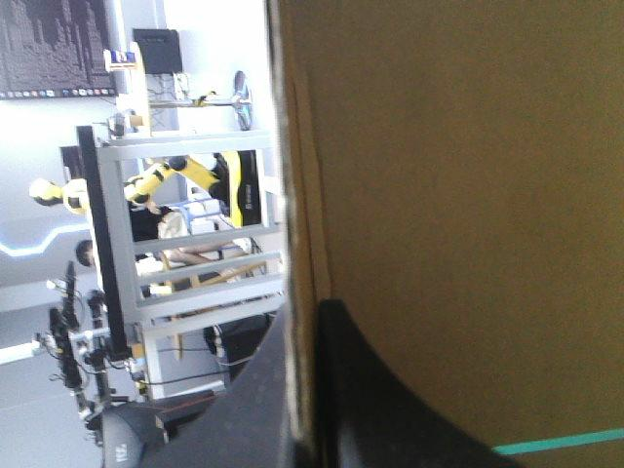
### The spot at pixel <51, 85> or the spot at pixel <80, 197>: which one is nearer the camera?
The spot at pixel <80, 197>.

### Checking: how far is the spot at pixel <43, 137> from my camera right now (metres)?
4.34 m.

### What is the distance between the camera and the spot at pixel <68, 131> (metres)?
4.42 m.

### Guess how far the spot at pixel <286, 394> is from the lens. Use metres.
0.08 m.

